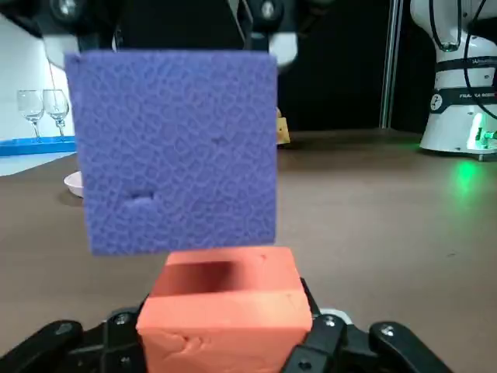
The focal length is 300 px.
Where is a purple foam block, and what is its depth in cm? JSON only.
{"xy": [176, 126], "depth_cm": 7.5}
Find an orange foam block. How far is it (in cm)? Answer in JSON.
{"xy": [225, 310], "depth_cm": 9.7}
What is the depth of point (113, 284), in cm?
23.3
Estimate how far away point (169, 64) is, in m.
0.072
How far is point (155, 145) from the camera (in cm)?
7.6
